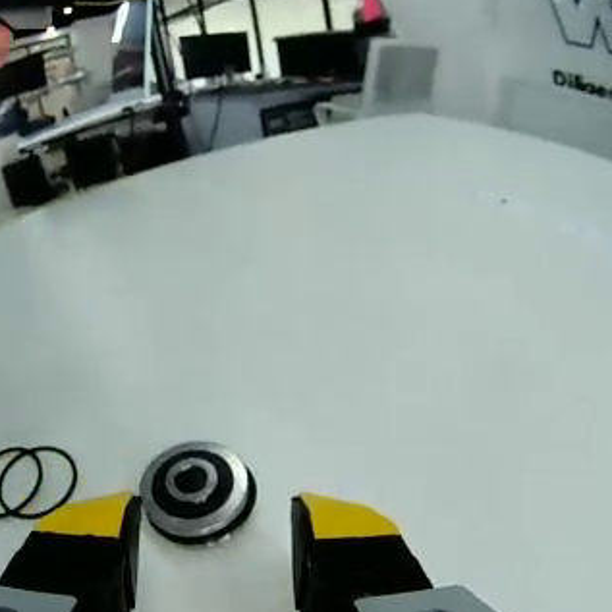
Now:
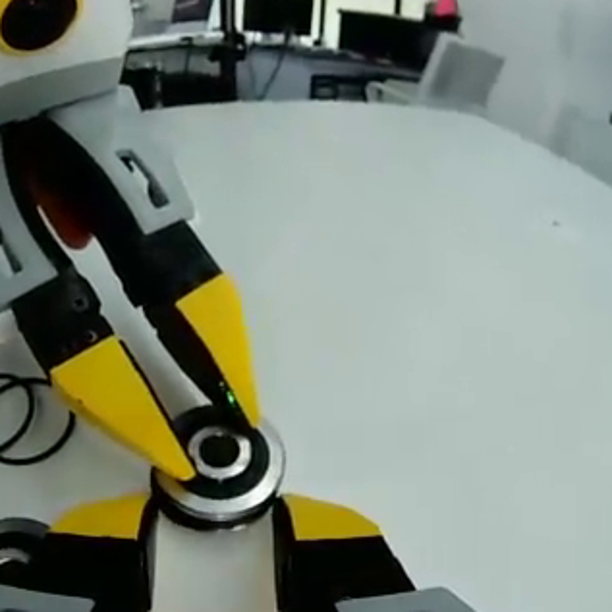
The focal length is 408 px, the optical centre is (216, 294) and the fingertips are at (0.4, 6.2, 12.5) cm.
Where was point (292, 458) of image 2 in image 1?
[264, 472]
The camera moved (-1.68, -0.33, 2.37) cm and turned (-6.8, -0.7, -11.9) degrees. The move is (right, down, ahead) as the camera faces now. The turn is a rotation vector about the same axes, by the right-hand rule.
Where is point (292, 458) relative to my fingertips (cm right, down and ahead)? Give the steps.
Match in image 1: (264, 472)
Lens distortion: too large to triangulate
Depth ≈ 13.8 cm
Right of the camera ≈ 2.8 cm
Down from the camera ≈ 5.9 cm
From the fingertips = (right, down, depth) - fingertips = (2.8, 5.9, 13.8) - (0.4, 6.2, 12.5) = (2.4, -0.3, 1.3) cm
If I closed now, would that point be between the fingertips? maybe
